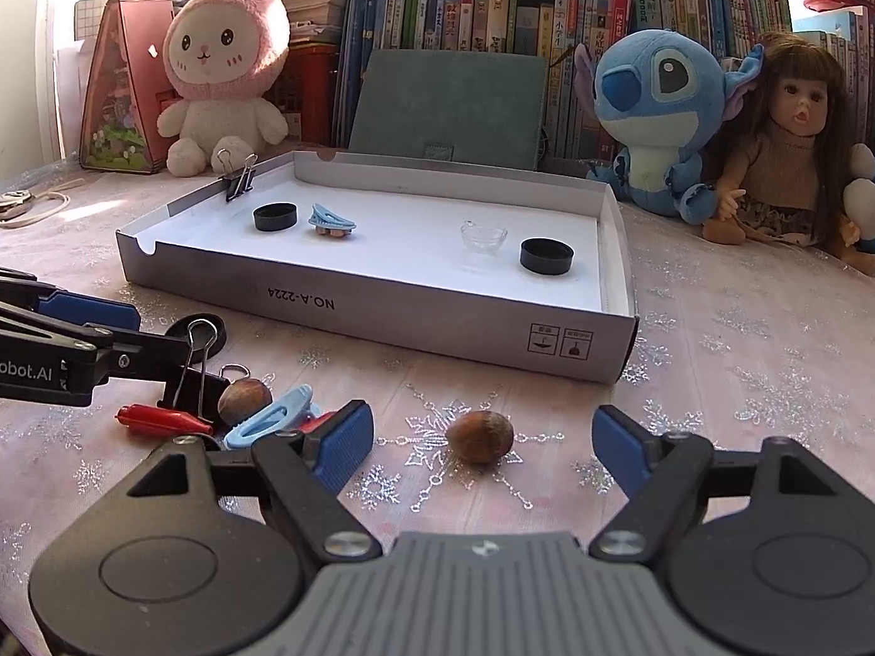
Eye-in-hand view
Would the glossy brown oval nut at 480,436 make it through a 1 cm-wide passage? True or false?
False.
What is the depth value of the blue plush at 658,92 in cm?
About 37.1 cm.
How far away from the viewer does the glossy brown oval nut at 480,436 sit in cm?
About 15.2 cm.
